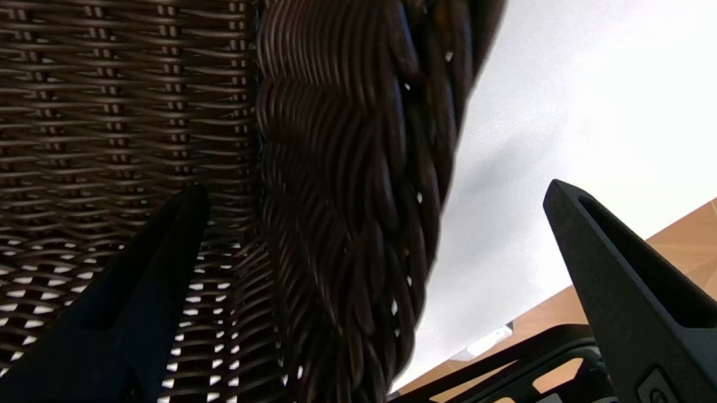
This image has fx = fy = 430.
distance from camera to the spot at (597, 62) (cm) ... 18.3
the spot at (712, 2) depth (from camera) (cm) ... 18.0
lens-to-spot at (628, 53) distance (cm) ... 18.4
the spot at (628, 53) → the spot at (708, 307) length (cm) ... 13.7
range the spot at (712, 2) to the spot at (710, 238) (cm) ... 105.6
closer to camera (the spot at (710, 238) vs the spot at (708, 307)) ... spot at (708, 307)
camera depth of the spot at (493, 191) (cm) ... 20.0
